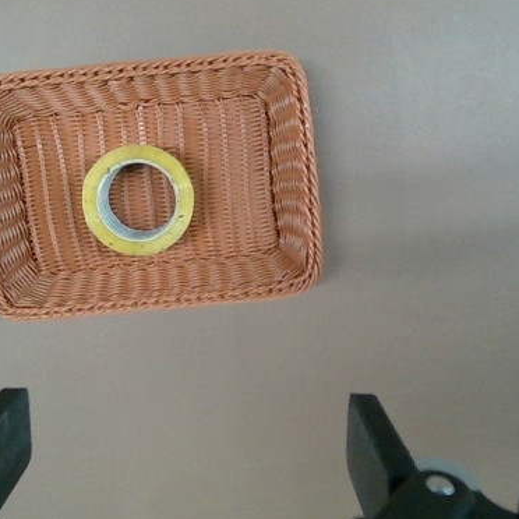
Q: Panning which way, left or right, would be a mistake if you want the tape centred in the shot? Return JSON.
A: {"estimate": "right"}
Q: If the left arm grips the wicker basket @ 229,112 across its width and the right arm grips the tape the same way, which arm's gripper is open narrower, left arm or right arm? Return JSON.
A: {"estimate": "right arm"}
Q: In a 1x2 grid whose cells are indexed by increasing x, which cell contains the tape, column 1 or column 0? Return JSON.
A: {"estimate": "column 0"}
